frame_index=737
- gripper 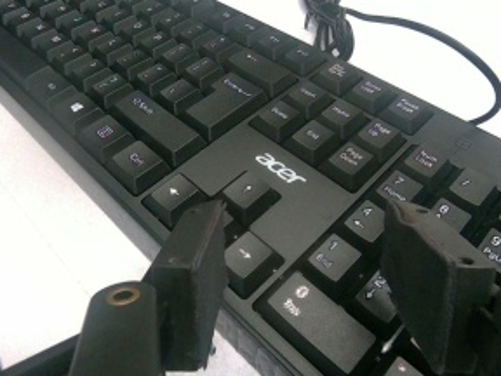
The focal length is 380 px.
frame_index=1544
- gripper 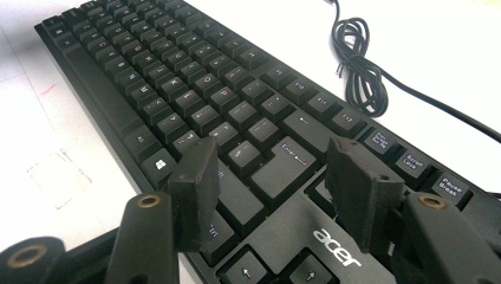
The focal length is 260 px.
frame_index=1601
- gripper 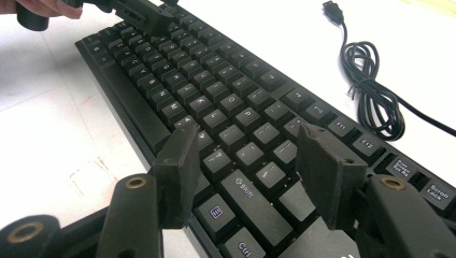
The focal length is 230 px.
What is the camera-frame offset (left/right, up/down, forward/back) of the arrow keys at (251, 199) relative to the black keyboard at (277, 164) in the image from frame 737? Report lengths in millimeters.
10 millimeters to the left / 14 millimeters down / 13 millimeters back
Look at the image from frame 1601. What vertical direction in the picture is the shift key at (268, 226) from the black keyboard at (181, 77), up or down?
down
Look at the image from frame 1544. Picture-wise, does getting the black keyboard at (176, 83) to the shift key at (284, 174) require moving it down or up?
down
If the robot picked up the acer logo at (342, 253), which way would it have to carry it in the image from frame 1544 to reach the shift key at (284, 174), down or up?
up
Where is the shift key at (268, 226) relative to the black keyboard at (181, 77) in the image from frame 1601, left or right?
right
